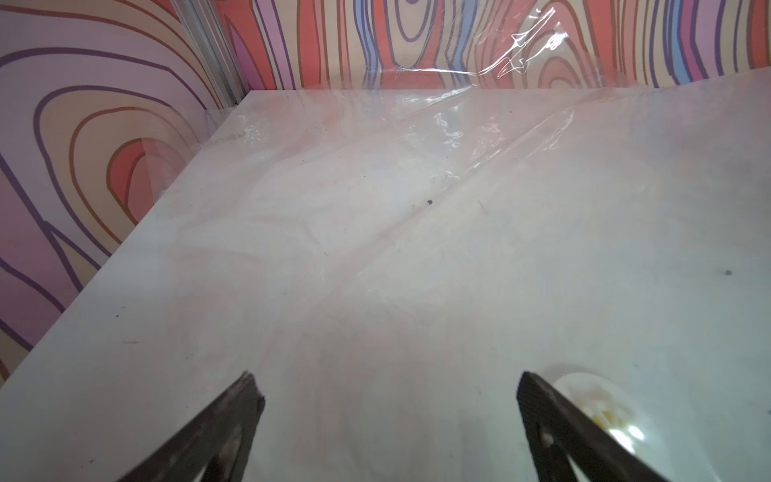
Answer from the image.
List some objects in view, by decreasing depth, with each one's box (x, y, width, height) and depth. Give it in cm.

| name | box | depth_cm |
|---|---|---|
| clear plastic sheet | [296, 2, 340, 88] | 35.6 |
| clear plastic sheet | [133, 107, 103, 95] | 33.0 |
| clear plastic sheet | [143, 69, 628, 413] | 20.1 |
| white round object | [553, 373, 119, 108] | 14.3 |

